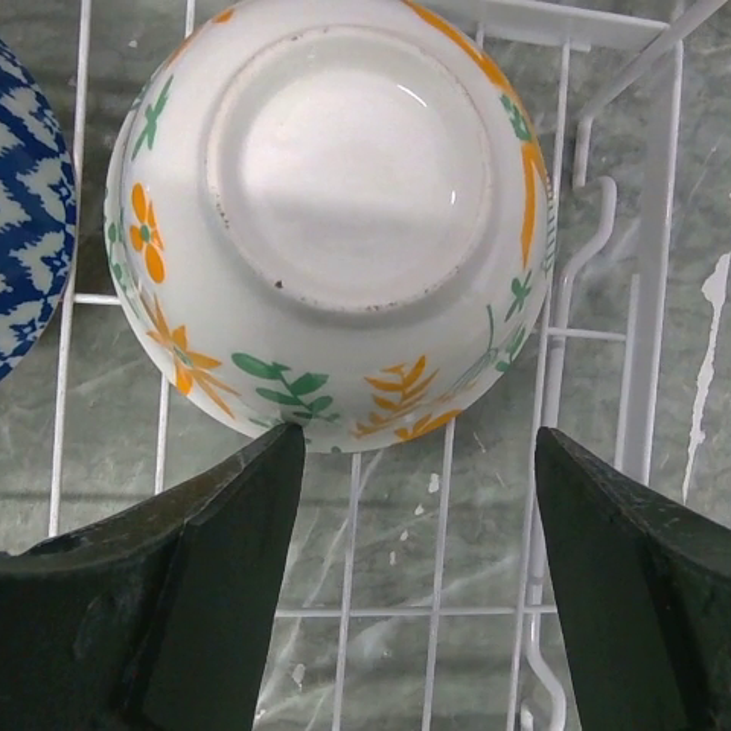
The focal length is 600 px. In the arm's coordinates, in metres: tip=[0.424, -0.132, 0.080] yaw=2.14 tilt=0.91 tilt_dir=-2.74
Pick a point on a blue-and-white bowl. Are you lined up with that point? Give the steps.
Blue-and-white bowl: at (6, 183)
Where the gripper would land if lowered vertically: (426, 443)
Offset right in the picture ≈ -0.091 m
Offset up in the picture ≈ 0.057 m
Picture right, in the arm's axes = (cos(yaw), sin(yaw)) = (cos(2.14), sin(2.14)) = (-0.539, 0.842)
Picture up, in the arm's axes = (-sin(yaw), cos(yaw)) = (-0.842, -0.539)
Move = offset right × picture right + offset up × picture up = -0.091 × (-0.539, 0.842) + 0.057 × (-0.842, -0.539) = (0.001, -0.107) m
Goal = tip + move = (0.424, -0.132) + (0.001, -0.107) = (0.425, -0.239) m
Length of the move = √(0.001² + (-0.107)²) = 0.107 m
Lined up (within 0.02 m)? 0.107 ≥ 0.02, so no
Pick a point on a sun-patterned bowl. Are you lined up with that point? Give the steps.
Sun-patterned bowl: at (328, 212)
Where the gripper would land if lowered vertically: (426, 443)
Offset right in the picture ≈ -0.025 m
Offset up in the picture ≈ 0.046 m
Picture right, in the arm's axes = (cos(yaw), sin(yaw)) = (cos(2.14), sin(2.14)) = (-0.539, 0.842)
Picture up, in the arm's axes = (-sin(yaw), cos(yaw)) = (-0.842, -0.539)
Move = offset right × picture right + offset up × picture up = -0.025 × (-0.539, 0.842) + 0.046 × (-0.842, -0.539) = (-0.025, -0.046) m
Goal = tip + move = (0.424, -0.132) + (-0.025, -0.046) = (0.399, -0.178) m
Length of the move = √((-0.025)² + (-0.046)²) = 0.052 m
Lined up (within 0.02 m)? 0.052 ≥ 0.02, so no
